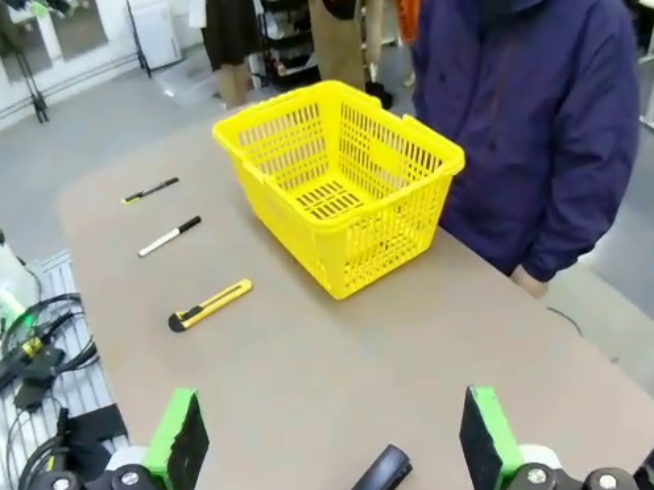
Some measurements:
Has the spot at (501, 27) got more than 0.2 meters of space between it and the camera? Yes
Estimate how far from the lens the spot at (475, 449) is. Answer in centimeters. 12.3 centimeters, roughly.
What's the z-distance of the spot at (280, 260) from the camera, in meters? About 0.794 meters from the camera.
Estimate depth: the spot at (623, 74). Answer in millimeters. Roughly 535 millimeters.
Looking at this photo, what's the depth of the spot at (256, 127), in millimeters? Around 817 millimeters.
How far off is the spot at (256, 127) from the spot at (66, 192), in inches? Close to 21.5 inches.
